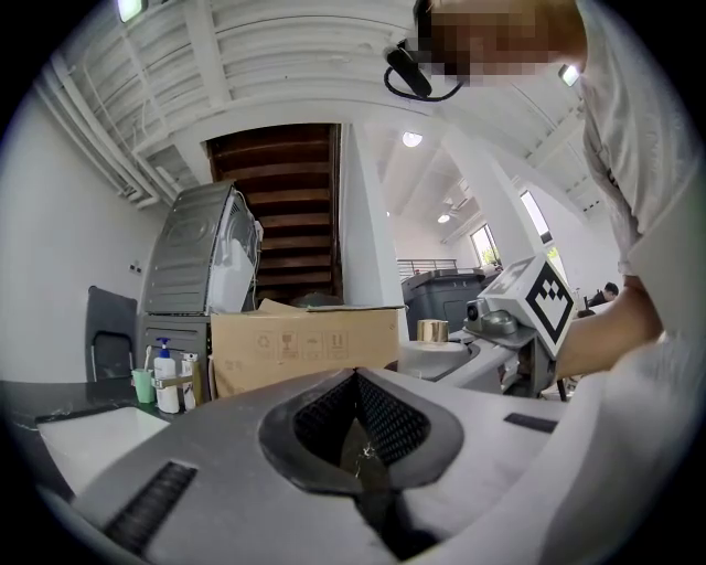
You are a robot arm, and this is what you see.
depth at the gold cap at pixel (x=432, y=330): 0.14 m
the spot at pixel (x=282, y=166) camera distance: 1.43 m
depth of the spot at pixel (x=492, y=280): 1.05 m
